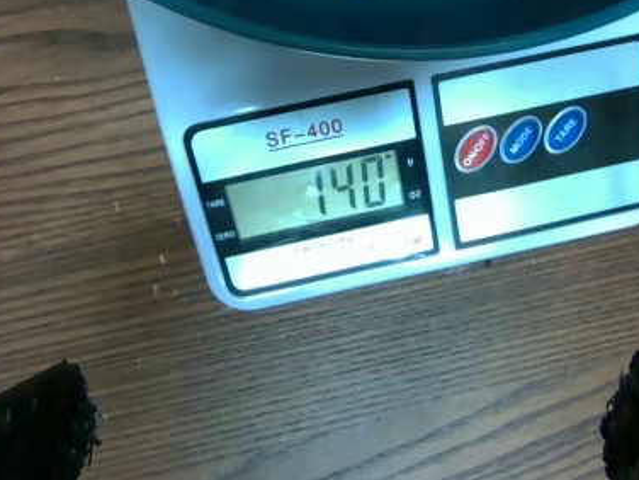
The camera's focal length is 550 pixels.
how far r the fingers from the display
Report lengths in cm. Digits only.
8.5
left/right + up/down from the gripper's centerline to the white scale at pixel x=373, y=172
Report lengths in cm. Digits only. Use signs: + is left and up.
(-0.3, 0.5)
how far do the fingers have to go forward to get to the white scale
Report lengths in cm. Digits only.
8.7
